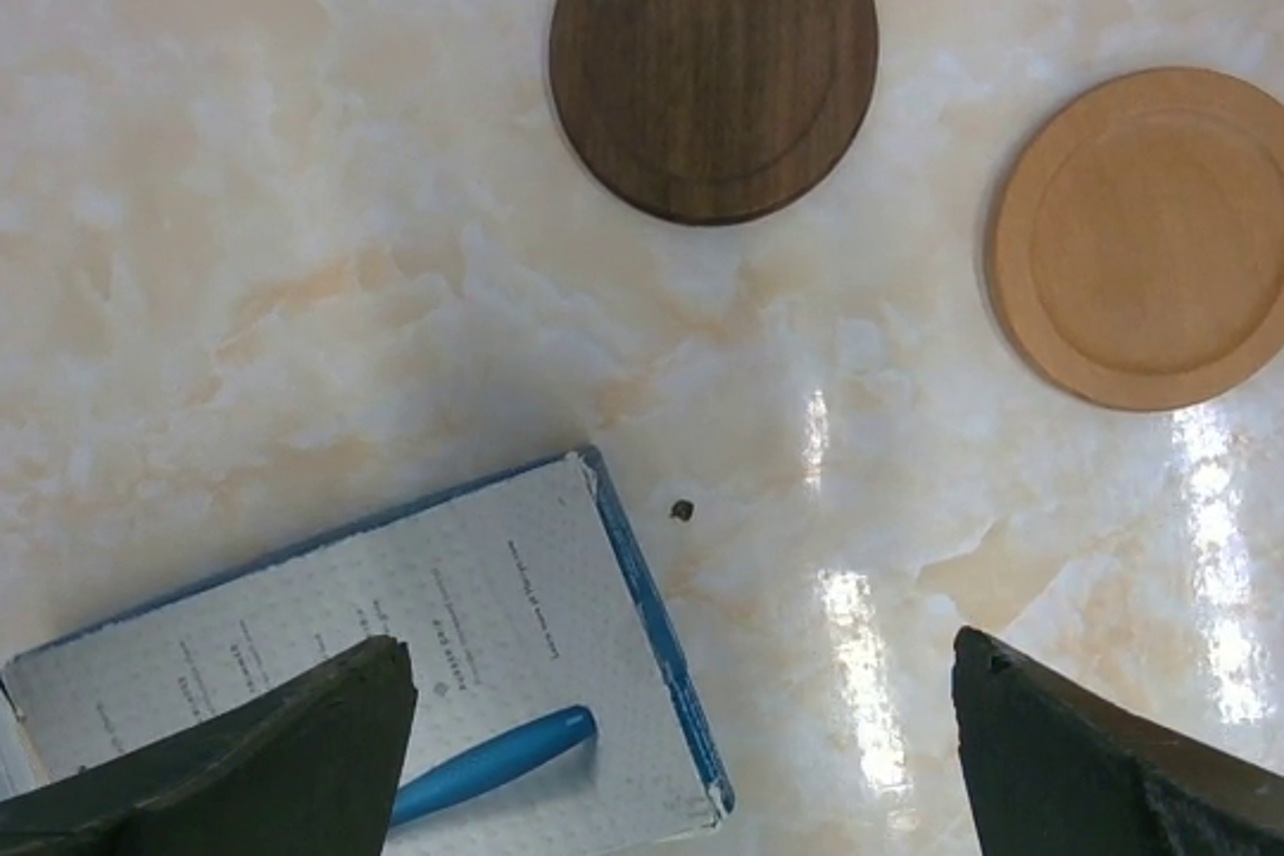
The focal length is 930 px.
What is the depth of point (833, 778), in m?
0.292
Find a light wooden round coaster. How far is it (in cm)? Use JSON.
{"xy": [1163, 222], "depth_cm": 25.0}
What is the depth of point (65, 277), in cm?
28.4
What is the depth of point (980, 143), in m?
0.256
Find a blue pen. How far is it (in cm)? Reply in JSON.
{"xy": [498, 762], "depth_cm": 26.3}
